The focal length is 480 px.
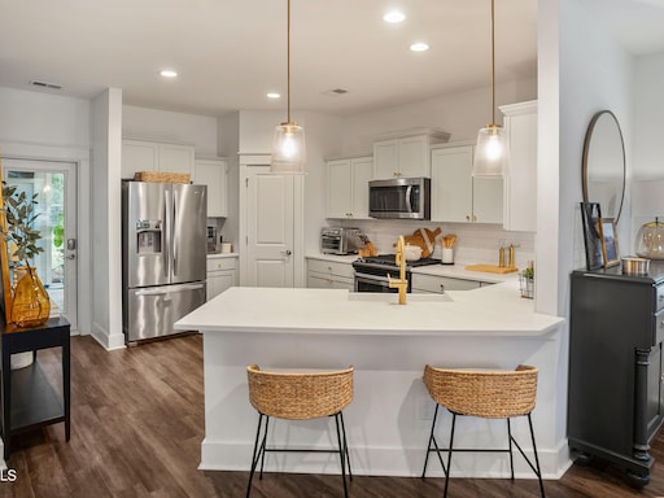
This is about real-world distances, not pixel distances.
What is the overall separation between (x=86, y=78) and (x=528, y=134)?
13.0ft

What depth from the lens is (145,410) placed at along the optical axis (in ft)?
11.5

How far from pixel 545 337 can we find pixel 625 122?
6.77 ft

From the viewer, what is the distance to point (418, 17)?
3058 mm

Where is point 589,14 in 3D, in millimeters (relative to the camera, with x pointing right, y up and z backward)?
(1552, 1411, -2879)

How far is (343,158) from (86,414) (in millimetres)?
3787

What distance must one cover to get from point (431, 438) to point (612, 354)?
3.63 ft

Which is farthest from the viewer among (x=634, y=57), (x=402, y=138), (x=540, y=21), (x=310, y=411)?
(x=402, y=138)

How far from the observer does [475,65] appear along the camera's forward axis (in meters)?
4.02

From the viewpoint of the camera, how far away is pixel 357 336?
2.58 metres

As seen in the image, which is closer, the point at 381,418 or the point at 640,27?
the point at 381,418

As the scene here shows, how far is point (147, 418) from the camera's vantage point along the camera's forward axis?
3363 mm

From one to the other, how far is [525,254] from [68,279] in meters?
4.91

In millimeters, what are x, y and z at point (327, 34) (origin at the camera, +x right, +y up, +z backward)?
(-31, 1498, -3362)

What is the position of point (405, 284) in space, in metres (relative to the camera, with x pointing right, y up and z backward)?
(0.44, -0.21, -2.88)

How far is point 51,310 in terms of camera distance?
3230mm

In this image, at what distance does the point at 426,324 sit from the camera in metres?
2.39

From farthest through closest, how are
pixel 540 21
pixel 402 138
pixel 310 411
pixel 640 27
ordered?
pixel 402 138 → pixel 640 27 → pixel 540 21 → pixel 310 411

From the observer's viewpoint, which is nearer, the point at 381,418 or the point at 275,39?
the point at 381,418

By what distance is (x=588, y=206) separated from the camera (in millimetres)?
2856

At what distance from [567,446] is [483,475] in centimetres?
55

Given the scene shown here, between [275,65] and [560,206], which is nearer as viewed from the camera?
[560,206]

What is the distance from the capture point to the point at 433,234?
205 inches
